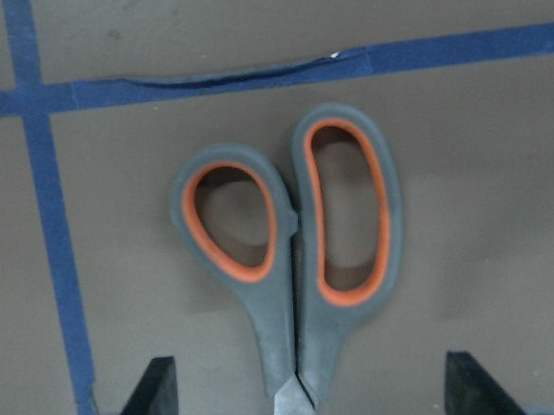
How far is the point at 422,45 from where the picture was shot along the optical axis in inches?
5.82

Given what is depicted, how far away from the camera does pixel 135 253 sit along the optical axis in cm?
16.2

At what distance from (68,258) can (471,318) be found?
150 millimetres

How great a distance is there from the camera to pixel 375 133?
14.9 cm

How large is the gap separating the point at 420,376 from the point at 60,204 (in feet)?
0.484

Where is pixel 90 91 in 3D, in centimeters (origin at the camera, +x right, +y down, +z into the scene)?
(-6.5, -4.0, 15.3)

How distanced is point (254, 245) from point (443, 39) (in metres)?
0.095

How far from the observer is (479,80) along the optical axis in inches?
5.87

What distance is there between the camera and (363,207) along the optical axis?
0.514ft

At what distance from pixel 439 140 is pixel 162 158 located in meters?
0.097

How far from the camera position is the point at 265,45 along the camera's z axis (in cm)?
14.9

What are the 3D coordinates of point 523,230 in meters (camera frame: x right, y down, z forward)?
(0.087, 0.008, 0.157)

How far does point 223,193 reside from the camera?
0.156m

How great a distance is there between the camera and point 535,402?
167 mm

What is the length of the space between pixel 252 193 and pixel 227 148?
1.8 cm

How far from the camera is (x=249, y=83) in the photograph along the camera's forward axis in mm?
152

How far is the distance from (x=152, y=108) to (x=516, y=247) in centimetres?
13.7

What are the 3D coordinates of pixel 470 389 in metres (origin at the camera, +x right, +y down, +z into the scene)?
(0.055, 0.052, 0.127)
